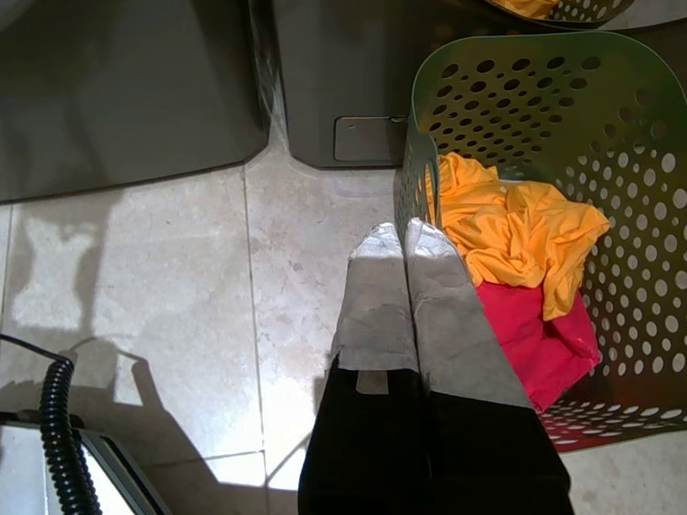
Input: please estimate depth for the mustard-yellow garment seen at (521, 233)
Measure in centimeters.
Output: 56.9 centimeters
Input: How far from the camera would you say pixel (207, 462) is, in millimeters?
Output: 635 millimeters
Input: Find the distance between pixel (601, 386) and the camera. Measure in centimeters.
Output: 60.1 centimeters
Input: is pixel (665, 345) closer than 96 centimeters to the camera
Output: yes
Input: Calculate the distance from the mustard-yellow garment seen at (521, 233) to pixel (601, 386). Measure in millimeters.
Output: 222 millimeters
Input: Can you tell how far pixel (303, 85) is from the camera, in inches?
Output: 23.3 inches
